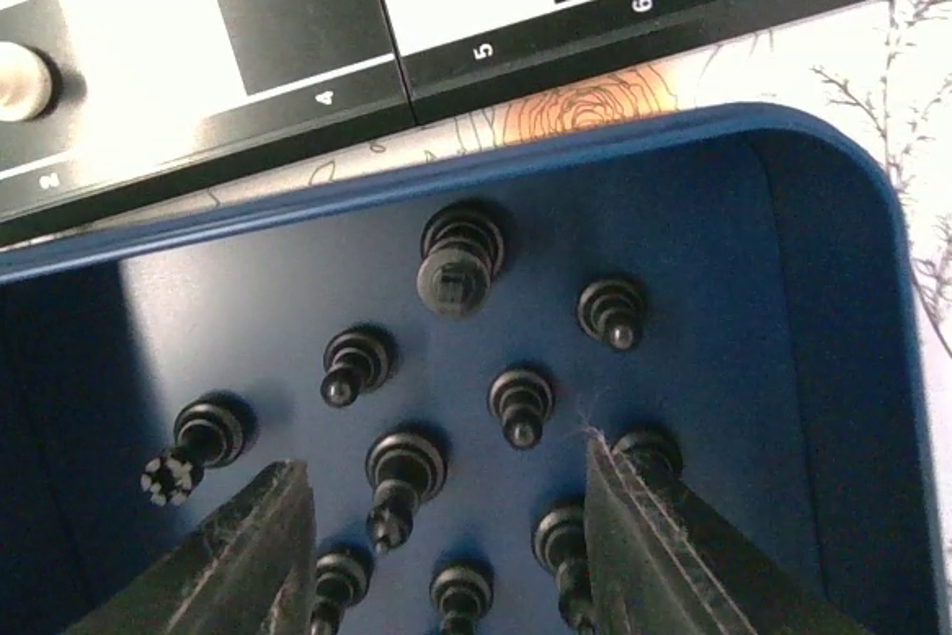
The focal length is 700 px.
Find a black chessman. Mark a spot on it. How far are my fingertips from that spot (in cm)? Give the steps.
Where the fingertips would meet: at (464, 498), depth ≈ 9.5 cm
Black chessman: at (214, 426), depth ≈ 16.4 cm
Forward = object depth − fingertip depth = 16.4 − 9.5 = 6.9 cm
Right of the fingertips ≈ -5.7 cm
Down from the fingertips ≈ 0.8 cm
Distance = √(forward² + right² + down²) = √(6.9² + (-5.7)² + 0.8²) = 9.0 cm
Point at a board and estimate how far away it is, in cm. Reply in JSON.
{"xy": [276, 5], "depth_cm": 14.0}
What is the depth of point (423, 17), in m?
0.138
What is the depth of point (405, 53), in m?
0.140
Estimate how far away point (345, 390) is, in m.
0.146
